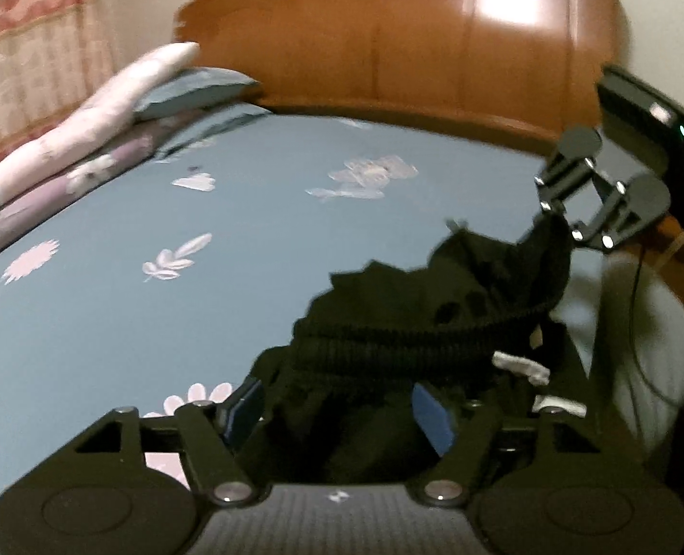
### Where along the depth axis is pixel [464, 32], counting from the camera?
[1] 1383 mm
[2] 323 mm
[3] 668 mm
3

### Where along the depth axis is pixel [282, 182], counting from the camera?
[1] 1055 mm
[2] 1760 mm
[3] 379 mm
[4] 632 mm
4

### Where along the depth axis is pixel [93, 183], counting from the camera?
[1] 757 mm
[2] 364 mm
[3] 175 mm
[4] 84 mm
1

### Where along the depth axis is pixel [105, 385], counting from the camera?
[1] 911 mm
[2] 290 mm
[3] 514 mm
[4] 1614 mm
2

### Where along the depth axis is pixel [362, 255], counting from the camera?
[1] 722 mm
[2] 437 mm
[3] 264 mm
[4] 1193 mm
2

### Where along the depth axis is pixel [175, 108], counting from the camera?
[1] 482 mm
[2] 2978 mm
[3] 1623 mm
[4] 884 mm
4

